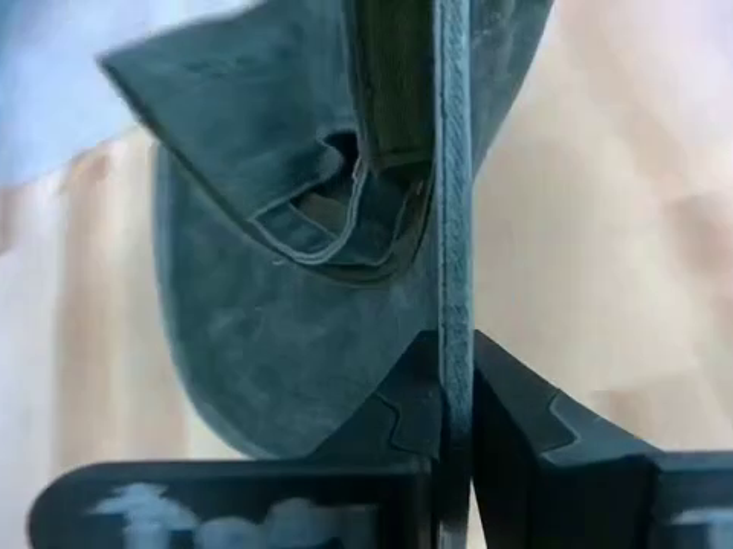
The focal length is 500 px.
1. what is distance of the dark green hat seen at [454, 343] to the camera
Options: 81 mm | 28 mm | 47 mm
81 mm
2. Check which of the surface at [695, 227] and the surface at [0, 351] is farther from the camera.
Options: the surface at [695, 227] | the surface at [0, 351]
the surface at [0, 351]
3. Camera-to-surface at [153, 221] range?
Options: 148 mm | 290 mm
290 mm
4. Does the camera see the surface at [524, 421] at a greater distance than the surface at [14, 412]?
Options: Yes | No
No
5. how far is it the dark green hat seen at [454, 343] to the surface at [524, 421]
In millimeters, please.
18 mm.
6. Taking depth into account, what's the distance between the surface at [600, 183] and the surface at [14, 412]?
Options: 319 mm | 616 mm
319 mm
